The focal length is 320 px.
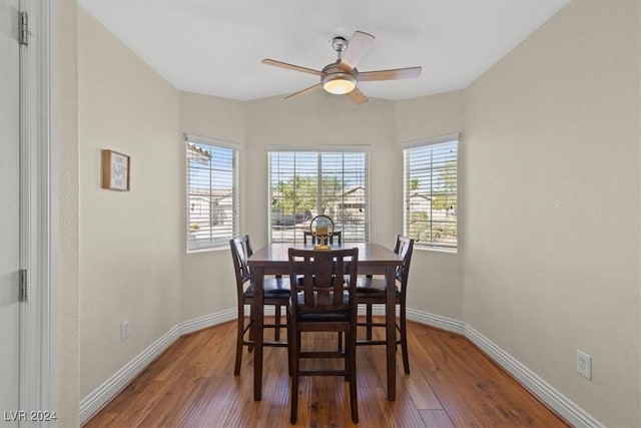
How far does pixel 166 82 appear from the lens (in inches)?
120

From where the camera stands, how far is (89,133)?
202 cm

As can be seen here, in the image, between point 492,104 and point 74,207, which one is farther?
point 492,104

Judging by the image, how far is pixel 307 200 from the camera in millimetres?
3830

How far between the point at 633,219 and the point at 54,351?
2.52m

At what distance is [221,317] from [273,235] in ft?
3.55

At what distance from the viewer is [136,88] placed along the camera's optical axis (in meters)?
2.55

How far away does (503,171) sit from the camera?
104 inches

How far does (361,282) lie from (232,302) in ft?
5.48

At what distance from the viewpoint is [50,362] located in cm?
104

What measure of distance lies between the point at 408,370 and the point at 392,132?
99.8 inches

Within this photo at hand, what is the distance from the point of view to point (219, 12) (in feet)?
6.88

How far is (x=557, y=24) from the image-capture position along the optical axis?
80.4 inches

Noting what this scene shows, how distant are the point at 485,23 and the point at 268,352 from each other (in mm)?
3075

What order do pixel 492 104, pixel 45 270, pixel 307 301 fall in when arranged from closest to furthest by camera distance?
pixel 45 270, pixel 307 301, pixel 492 104

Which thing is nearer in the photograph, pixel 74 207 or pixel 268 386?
pixel 74 207

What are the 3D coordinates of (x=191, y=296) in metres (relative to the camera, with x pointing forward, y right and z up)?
(3.34, -1.35, -0.86)

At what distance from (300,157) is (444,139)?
161 centimetres

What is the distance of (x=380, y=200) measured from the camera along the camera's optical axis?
12.5ft

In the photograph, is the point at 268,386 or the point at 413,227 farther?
the point at 413,227

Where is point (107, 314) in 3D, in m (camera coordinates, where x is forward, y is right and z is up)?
(2.20, -1.47, -0.69)

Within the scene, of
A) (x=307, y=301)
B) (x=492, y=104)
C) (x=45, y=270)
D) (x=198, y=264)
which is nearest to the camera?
(x=45, y=270)

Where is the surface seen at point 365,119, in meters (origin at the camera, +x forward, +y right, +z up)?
(3.77, 0.53, 1.11)
